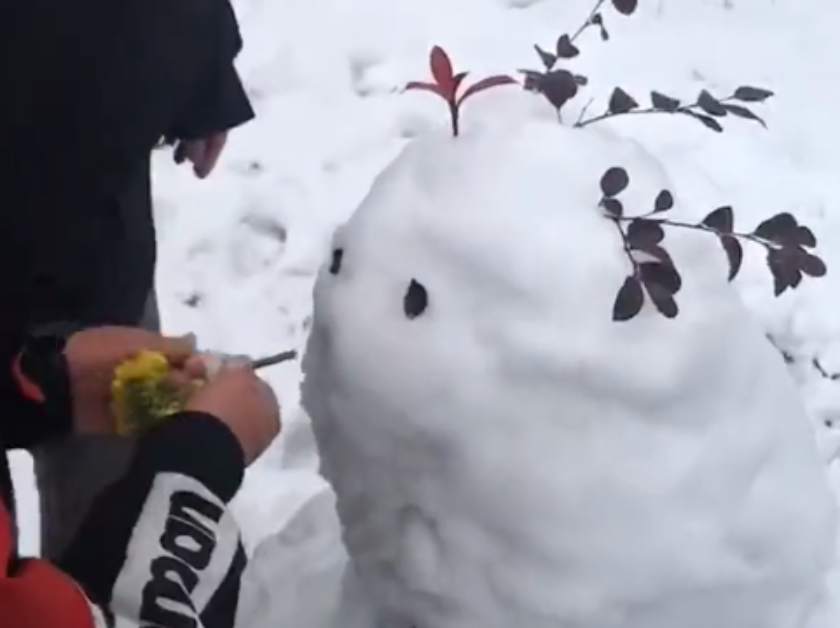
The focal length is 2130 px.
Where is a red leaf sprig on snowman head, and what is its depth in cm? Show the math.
Position in the image: (454, 84)
Endpoints: (407, 82), (519, 86)
Size in pixels = √((519 - 407)² + (86 - 82)²) = 112 px
True size ≈ 8.5 cm
Depth = focal length · true size / size in pixels = 2130 · 8.5 / 112 = 161.7 cm
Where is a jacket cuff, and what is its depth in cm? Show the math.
Position in the image: (32, 395)
Endpoints: (18, 449), (46, 337)
Size in pixels = √((46 - 18)² + (449 - 337)²) = 115 px
True size ≈ 9.0 cm
Depth = focal length · true size / size in pixels = 2130 · 9.0 / 115 = 166.7 cm
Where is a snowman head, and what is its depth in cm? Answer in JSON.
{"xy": [556, 421], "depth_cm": 157.0}
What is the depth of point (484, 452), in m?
1.58
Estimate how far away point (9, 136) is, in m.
1.51
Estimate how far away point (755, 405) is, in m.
1.64
